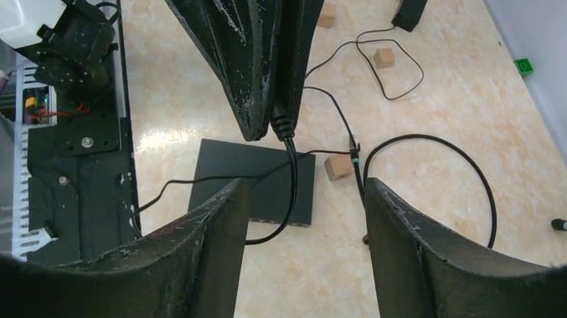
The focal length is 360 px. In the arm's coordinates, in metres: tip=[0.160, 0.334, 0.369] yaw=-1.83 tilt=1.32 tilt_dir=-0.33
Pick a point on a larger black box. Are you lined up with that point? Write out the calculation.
Larger black box: at (238, 165)
Where the gripper would land, going straight down: (241, 265)
Gap right in the picture ≈ -0.017 m
Gap up in the picture ≈ 0.124 m
Picture right, in the arm's axes = (cos(yaw), sin(yaw)) = (cos(-1.83), sin(-1.83)) = (-0.256, -0.967)
Picture up, in the arm's axes = (-sin(yaw), cos(yaw)) = (0.967, -0.256)
Move = gap right × picture right + gap up × picture up = -0.017 × (-0.256, -0.967) + 0.124 × (0.967, -0.256) = (0.124, -0.015) m
Target = tip + move = (0.160, 0.334) + (0.124, -0.015) = (0.284, 0.319) m
Length of the move = √(0.124² + (-0.015)²) = 0.125 m
Lined up (within 0.02 m)? 0.125 ≥ 0.02, so no
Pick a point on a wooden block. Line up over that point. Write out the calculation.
Wooden block: at (338, 167)
Where the gripper would land, going straight down: (241, 265)
Gap right in the picture ≈ 0.122 m
Gap up in the picture ≈ 0.131 m
Picture right, in the arm's axes = (cos(yaw), sin(yaw)) = (cos(-1.83), sin(-1.83)) = (-0.256, -0.967)
Picture up, in the arm's axes = (-sin(yaw), cos(yaw)) = (0.967, -0.256)
Move = gap right × picture right + gap up × picture up = 0.122 × (-0.256, -0.967) + 0.131 × (0.967, -0.256) = (0.095, -0.152) m
Target = tip + move = (0.160, 0.334) + (0.095, -0.152) = (0.255, 0.182) m
Length of the move = √(0.095² + (-0.152)²) = 0.179 m
Already lined up (within 0.02 m)? 0.179 ≥ 0.02, so no
